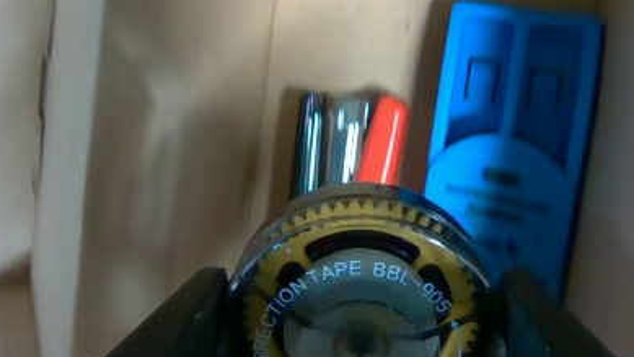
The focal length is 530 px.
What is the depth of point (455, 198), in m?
0.185
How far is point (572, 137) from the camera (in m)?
0.179
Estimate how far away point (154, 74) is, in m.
0.159
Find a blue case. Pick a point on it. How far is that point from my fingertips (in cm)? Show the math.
Where the fingertips would meet: at (345, 297), depth ≈ 9.5 cm
Blue case: at (522, 54), depth ≈ 18.6 cm
Forward = object depth − fingertip depth = 18.6 − 9.5 = 9.1 cm
Right of the fingertips ≈ 6.1 cm
Down from the fingertips ≈ -5.3 cm
Straight-line distance = √(forward² + right² + down²) = √(9.1² + 6.1² + (-5.3)²) = 12.2 cm
